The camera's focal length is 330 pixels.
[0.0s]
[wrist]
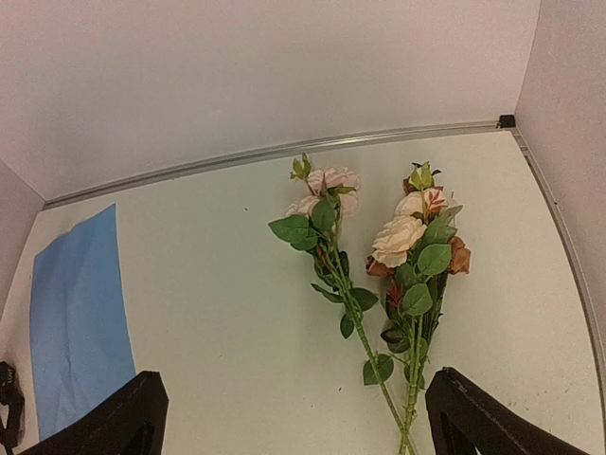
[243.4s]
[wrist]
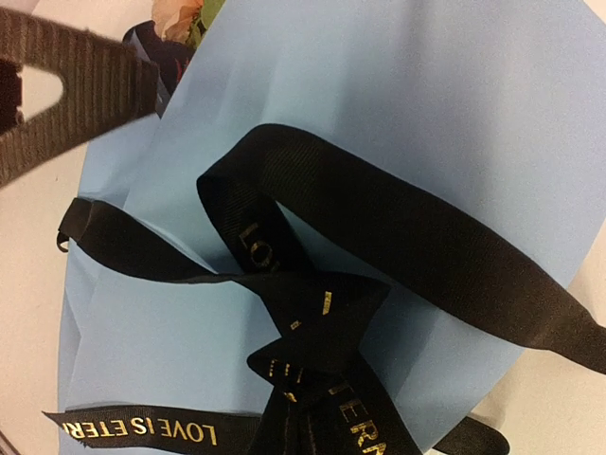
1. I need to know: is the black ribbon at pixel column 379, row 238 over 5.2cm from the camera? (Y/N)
Y
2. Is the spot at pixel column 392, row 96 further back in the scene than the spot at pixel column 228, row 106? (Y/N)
N
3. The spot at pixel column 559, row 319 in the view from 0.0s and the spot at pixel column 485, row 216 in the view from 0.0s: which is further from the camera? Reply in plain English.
Of the two, the spot at pixel column 559, row 319 in the view from 0.0s and the spot at pixel column 485, row 216 in the view from 0.0s, the farther is the spot at pixel column 485, row 216 in the view from 0.0s.
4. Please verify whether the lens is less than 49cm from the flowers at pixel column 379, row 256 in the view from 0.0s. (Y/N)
Y
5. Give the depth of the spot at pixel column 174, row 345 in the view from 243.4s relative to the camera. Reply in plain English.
The image puts the spot at pixel column 174, row 345 in the view from 243.4s at a depth of 11.6cm.
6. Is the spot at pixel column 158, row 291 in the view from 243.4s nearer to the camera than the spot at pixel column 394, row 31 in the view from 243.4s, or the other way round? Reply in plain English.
Depth-wise, of the spot at pixel column 394, row 31 in the view from 243.4s and the spot at pixel column 158, row 291 in the view from 243.4s, the nearer is the spot at pixel column 394, row 31 in the view from 243.4s.
